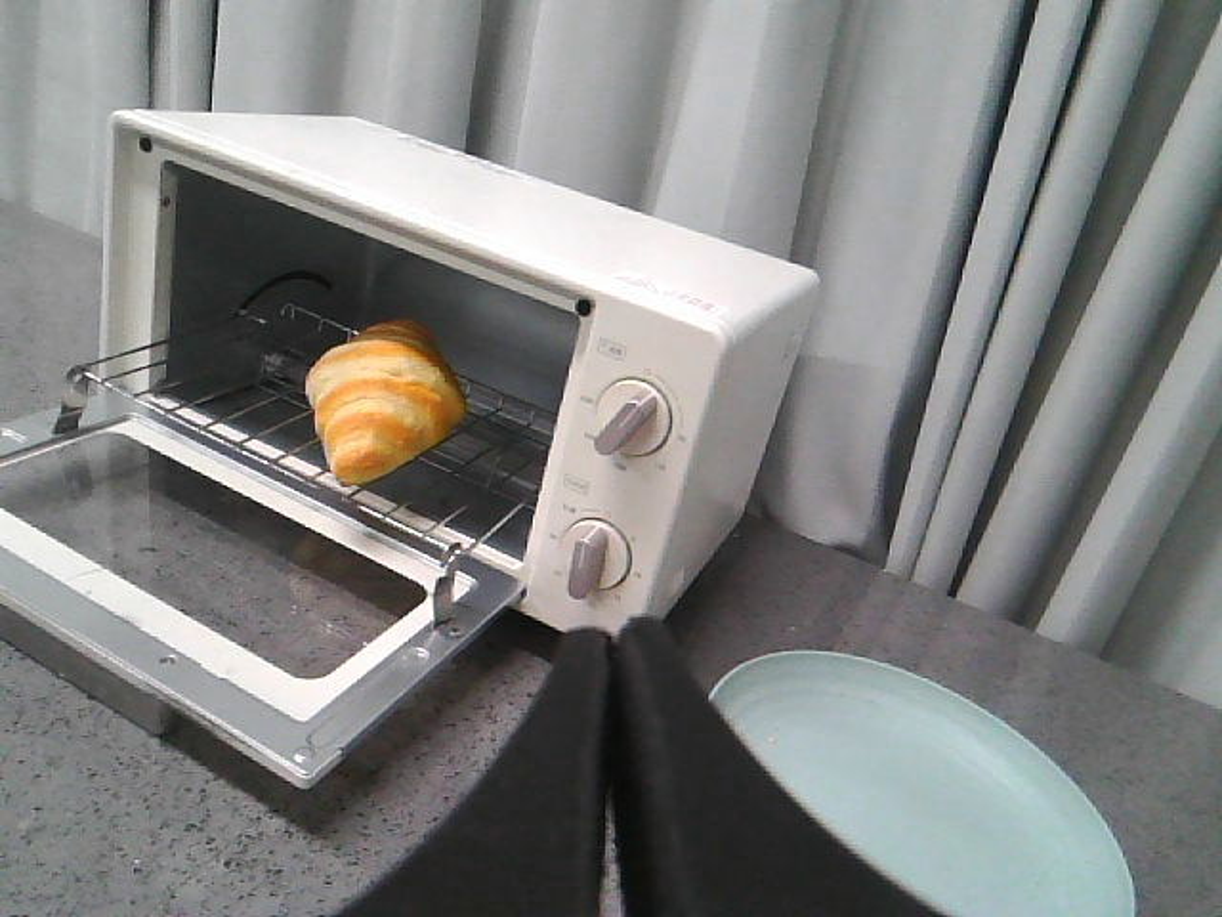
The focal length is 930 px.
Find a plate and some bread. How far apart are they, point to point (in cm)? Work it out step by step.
Plate: pixel (917, 784), depth: about 48.2 cm
Bread: pixel (386, 400), depth: about 48.9 cm
Difference across the image: about 33.8 cm
Depth difference = 48.9 - 48.2 = 0.7 cm
Straight-line distance = sqrt(difference across the image^2 + depth difference^2) = sqrt(33.8^2 + 0.7^2) = 33.8 cm
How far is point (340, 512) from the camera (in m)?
0.51
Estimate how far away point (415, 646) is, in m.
0.43
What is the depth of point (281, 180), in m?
0.48
